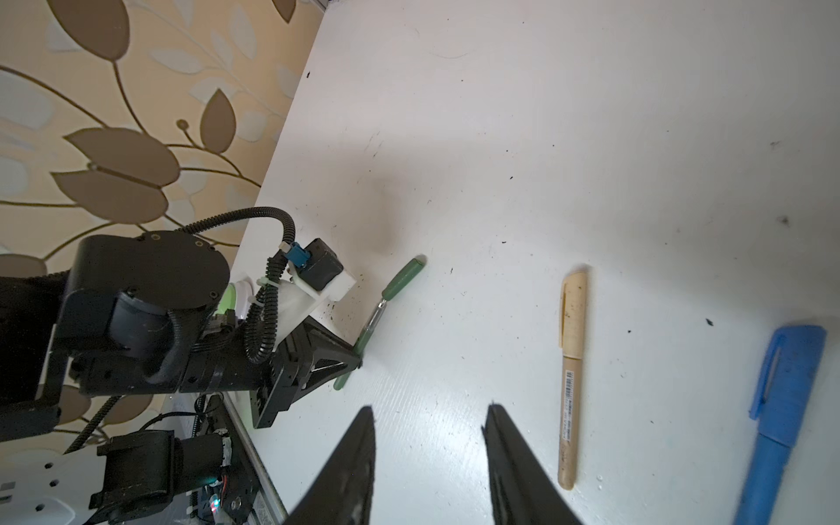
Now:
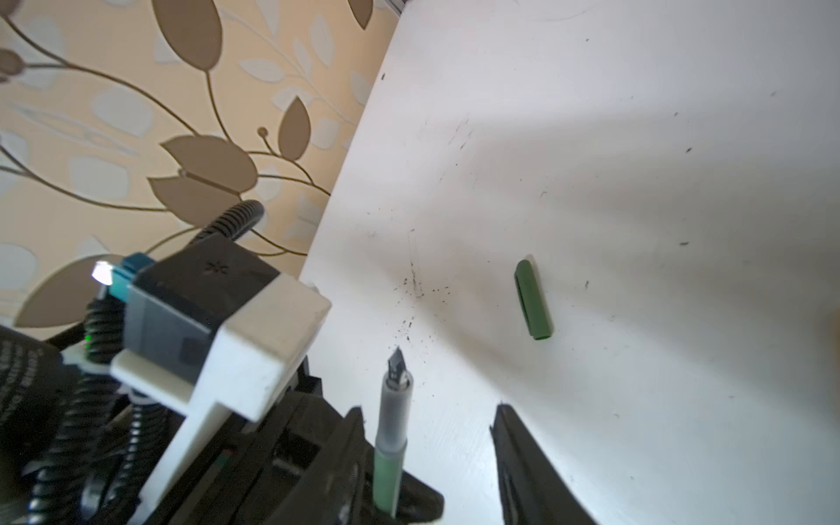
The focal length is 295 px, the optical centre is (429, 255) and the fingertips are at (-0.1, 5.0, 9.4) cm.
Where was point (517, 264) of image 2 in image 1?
[408, 257]
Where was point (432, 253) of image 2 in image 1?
[350, 246]
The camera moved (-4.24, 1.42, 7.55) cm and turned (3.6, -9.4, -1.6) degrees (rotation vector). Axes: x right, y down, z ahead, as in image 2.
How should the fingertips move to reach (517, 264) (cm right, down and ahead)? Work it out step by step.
Match in image 1: (408, 257)
Lens distortion: small
Without the rotation = (408, 257) rotated by (-3.6, 9.4, 1.6) degrees = (456, 276)
Parallax in x = 456 − 517 = -61 px
Pixels from centre = 456 − 429 = 27 px
Depth = (focal length × move right − pixels from centre × move ahead) ÷ parallax = (295 × (-4.24) − 27 × 7.55) ÷ (-61) = (-1250.8 − 203.85) ÷ (-61) = -1454.65 ÷ (-61) = 23.8 cm
Right of the camera = (x − centre x) × depth ÷ focal length = (517 − 429) × 23.8 ÷ 295 = 7.1 cm
Down from the camera = (y − centre y) × depth ÷ focal length = (264 − 255) × 23.8 ÷ 295 = 0.7 cm
Offset = (right, down, depth) − fingertips = (7.1, 0.7, 23.8) − (-0.1, 5.0, 9.4) = (7.2, -4.3, 14.4) cm
Between the fingers? no
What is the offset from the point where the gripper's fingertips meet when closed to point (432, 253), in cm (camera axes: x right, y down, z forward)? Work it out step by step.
Match in image 1: (350, 246)
Lens distortion: small
Without the rotation = (350, 246) rotated by (-3.6, 9.4, 1.6) degrees = (400, 263)
Parallax in x = 400 − 432 = -32 px
Pixels from centre = 400 − 429 = -29 px
Depth = (focal length × move right − pixels from centre × move ahead) ÷ parallax = (295 × (-4.24) − (-29) × 7.55) ÷ (-32) = (-1250.8 − (-218.95)) ÷ (-32) = -1031.85 ÷ (-32) = 32.2 cm
Right of the camera = (x − centre x) × depth ÷ focal length = (432 − 429) × 32.2 ÷ 295 = 0.3 cm
Down from the camera = (y − centre y) × depth ÷ focal length = (253 − 255) × 32.2 ÷ 295 = -0.2 cm
Offset = (right, down, depth) − fingertips = (0.3, -0.2, 32.2) − (-0.1, 5.0, 9.4) = (0.4, -5.2, 22.8) cm
Between the fingers? no
